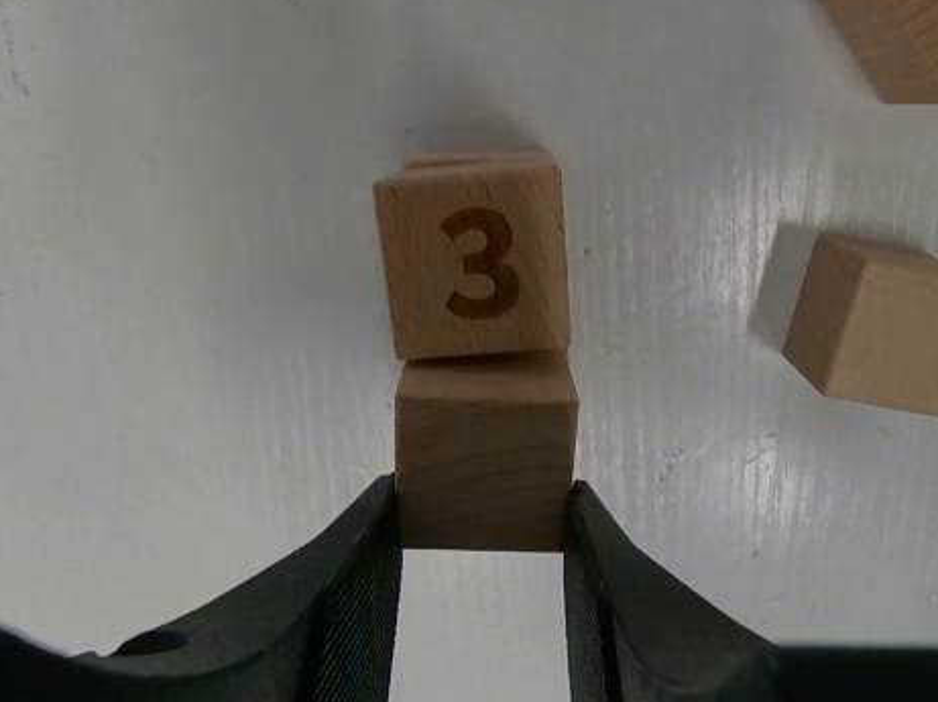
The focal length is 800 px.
<question>If the plain cube at (489, 422) shifted slightly right in the frame, would the horizontal distance between the plain cube at (489, 422) and the plain wood block at (936, 5) shrink?</question>
<answer>yes</answer>
<question>If you cut the photo vertically between the plain cube at (489, 422) and the plain wood block at (936, 5), would the plain wood block at (936, 5) be on the right-hand piece?</question>
<answer>yes</answer>
